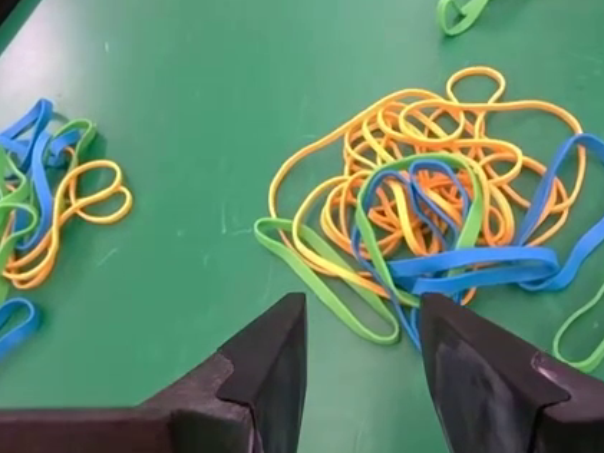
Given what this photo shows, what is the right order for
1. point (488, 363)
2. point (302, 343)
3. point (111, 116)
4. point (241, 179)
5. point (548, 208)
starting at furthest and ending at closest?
point (111, 116)
point (241, 179)
point (548, 208)
point (302, 343)
point (488, 363)

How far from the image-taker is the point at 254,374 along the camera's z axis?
67 mm

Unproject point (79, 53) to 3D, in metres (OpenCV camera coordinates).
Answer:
(-0.157, -0.122, 0.335)

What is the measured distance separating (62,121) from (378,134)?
205 millimetres

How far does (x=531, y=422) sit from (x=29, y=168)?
0.29 m

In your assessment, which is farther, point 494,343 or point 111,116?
point 111,116

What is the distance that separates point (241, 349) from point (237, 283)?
0.14m

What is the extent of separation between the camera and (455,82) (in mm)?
237

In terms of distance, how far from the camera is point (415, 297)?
176 millimetres

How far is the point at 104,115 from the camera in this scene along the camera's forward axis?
11.60 inches

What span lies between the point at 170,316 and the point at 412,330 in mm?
108

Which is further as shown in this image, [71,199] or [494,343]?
[71,199]

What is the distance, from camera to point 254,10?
0.31 metres

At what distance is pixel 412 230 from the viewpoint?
188 mm

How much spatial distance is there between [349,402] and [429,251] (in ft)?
0.22

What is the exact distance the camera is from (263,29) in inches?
11.72

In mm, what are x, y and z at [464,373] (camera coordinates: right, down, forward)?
(28, 25, 79)

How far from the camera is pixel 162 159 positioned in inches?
10.33

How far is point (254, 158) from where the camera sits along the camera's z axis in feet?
0.81

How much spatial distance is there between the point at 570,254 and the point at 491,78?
0.337ft

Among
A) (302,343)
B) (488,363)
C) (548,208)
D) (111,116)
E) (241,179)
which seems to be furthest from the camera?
(111,116)

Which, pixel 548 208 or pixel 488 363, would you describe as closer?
pixel 488 363

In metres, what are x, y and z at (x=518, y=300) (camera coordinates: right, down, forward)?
(0.084, 0.029, 0.176)
